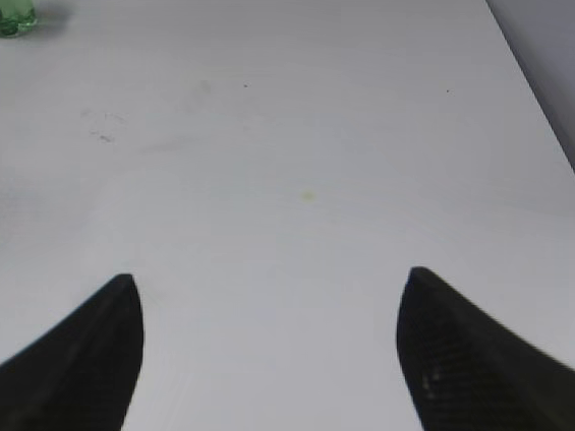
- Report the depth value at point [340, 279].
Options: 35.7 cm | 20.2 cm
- 35.7 cm
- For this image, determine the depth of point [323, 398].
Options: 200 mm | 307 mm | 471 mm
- 307 mm
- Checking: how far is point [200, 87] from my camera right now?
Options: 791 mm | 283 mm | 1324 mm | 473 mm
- 473 mm
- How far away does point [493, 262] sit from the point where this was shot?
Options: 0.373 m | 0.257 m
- 0.373 m
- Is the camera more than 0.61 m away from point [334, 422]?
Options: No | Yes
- No
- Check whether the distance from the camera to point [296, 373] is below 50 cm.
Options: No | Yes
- Yes
